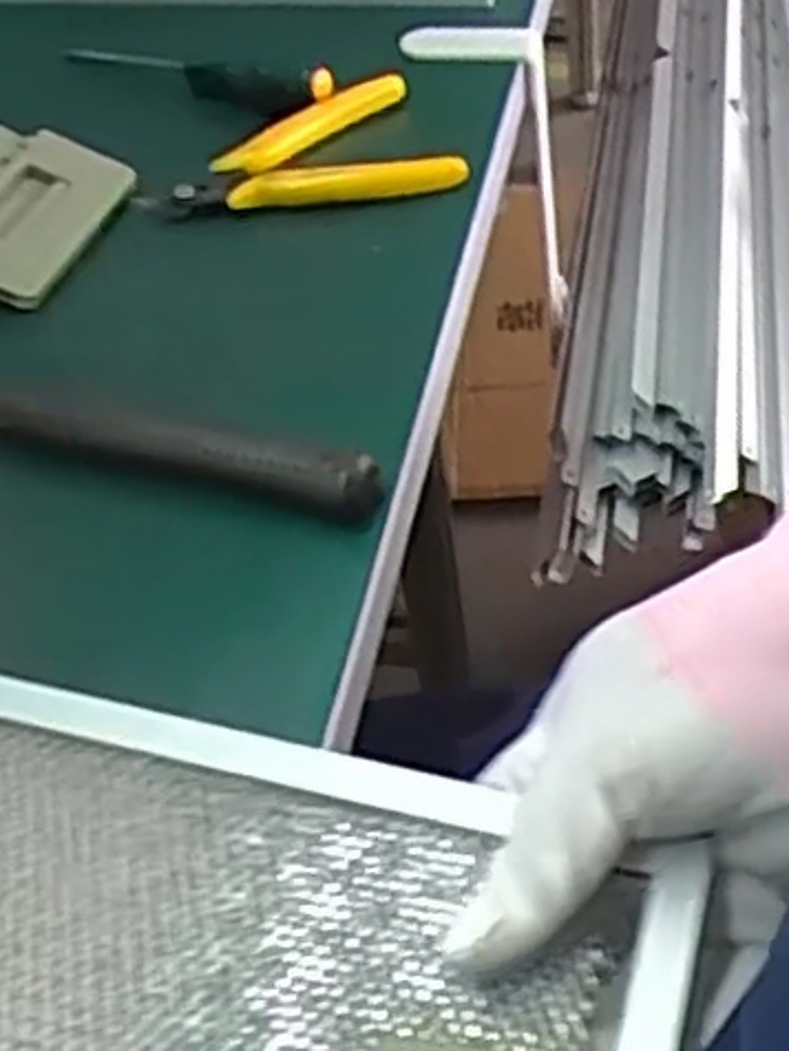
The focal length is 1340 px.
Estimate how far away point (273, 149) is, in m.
0.527
